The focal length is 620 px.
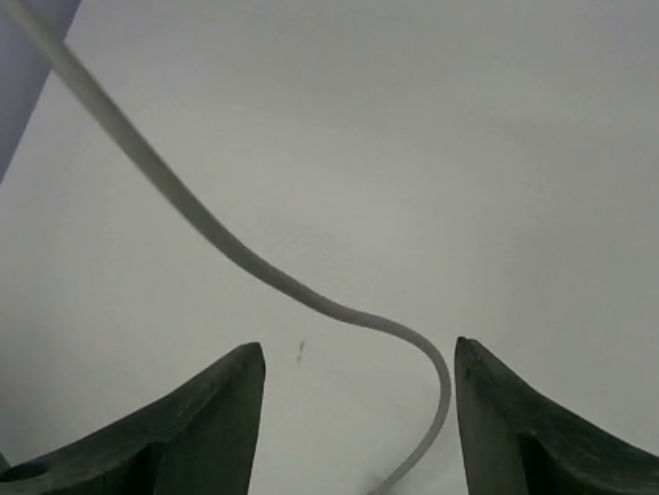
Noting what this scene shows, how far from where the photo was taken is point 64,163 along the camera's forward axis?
1.794ft

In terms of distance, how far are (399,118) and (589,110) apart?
0.332 feet

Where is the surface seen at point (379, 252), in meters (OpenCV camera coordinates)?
(0.025, 0.003, 0.311)

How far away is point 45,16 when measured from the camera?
0.647 m

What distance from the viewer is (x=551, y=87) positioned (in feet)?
0.905

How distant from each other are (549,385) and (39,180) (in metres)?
0.490

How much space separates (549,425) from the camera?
88 millimetres

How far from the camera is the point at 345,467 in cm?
28.8

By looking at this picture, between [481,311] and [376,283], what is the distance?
0.199 feet

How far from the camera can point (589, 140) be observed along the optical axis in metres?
0.257

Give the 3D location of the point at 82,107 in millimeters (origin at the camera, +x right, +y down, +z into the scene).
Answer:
(-212, -120, 553)

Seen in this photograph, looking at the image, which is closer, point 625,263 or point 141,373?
point 625,263

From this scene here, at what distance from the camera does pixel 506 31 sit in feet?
0.984

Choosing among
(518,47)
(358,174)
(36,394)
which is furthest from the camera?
(36,394)

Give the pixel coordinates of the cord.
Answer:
[191, 218]

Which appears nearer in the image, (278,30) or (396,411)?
(396,411)

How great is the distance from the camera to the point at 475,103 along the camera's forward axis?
30.0 cm

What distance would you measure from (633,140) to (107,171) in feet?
1.285
